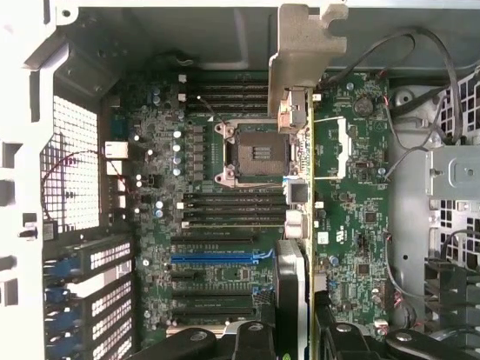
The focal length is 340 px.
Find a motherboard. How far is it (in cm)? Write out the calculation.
Pixel: (218, 177)
Edge pixels: (129, 211), (386, 197)
Span in pixels = √((386 - 129)² + (211 - 197)²) = 257 px
True span ≈ 28.8 cm
Distance from the camera = focal length · true span / span in pixels = 340 · 28.8 / 257 = 38.1 cm
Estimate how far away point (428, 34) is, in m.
0.286
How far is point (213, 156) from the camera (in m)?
0.381
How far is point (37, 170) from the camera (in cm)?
23.0
